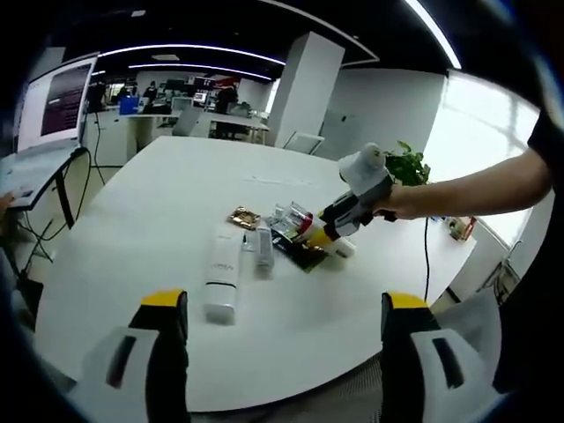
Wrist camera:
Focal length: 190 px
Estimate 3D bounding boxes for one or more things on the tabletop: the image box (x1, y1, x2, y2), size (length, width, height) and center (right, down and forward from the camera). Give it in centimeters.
small white tube: [255, 224, 274, 272]; [9.3, 2.9, 3.2]; [-3.4, 6.6, 32.0] cm

